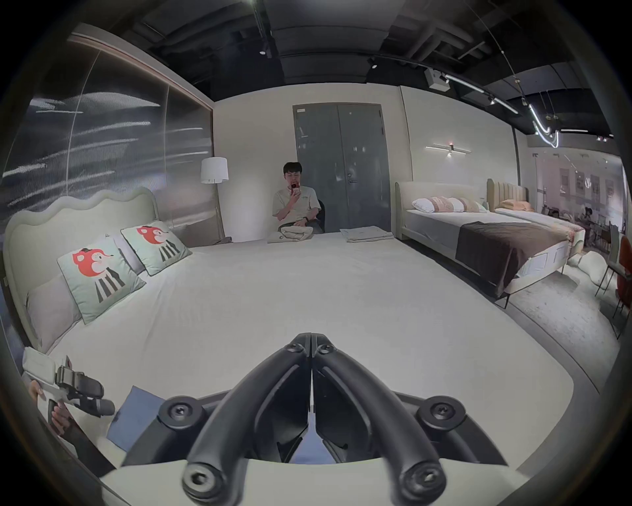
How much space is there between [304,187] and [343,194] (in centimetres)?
116.8

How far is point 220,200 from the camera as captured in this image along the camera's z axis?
109.14 inches

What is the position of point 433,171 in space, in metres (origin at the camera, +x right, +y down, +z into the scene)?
(2.072, -1.448, 2.673)

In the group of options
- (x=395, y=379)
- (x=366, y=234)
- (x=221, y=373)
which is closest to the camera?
(x=395, y=379)

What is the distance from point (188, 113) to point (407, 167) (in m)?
3.494

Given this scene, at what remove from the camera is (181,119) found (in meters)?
1.601

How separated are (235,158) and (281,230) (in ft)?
7.206

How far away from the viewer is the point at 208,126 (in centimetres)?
227.1

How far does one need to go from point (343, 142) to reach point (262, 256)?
97.91 inches

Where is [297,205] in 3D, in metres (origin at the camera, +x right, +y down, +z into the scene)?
(-0.184, -0.485, 1.832)

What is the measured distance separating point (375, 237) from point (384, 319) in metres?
0.735

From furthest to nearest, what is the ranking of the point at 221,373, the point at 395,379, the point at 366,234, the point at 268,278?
the point at 366,234
the point at 268,278
the point at 221,373
the point at 395,379

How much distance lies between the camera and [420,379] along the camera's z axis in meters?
0.243

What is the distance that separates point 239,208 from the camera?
282.1cm

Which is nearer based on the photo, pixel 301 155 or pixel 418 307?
pixel 418 307

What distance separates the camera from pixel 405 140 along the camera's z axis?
254.3cm

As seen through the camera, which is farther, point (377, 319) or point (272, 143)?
point (272, 143)

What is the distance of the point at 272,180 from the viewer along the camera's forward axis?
2.720m

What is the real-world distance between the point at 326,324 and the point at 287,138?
291.5 cm

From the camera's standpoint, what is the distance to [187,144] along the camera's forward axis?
1825 millimetres

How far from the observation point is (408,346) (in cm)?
32.2

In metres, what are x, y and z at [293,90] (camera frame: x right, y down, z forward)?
(-0.367, -2.658, 2.259)

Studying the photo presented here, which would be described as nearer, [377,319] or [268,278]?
[377,319]
